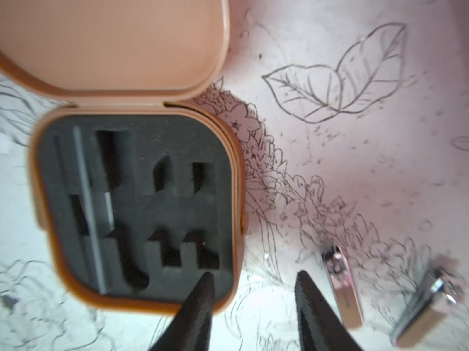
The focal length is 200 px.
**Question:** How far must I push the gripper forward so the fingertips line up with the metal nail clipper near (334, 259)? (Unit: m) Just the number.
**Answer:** 0.011

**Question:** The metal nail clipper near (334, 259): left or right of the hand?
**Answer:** right

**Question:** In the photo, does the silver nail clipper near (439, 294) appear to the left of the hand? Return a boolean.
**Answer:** false

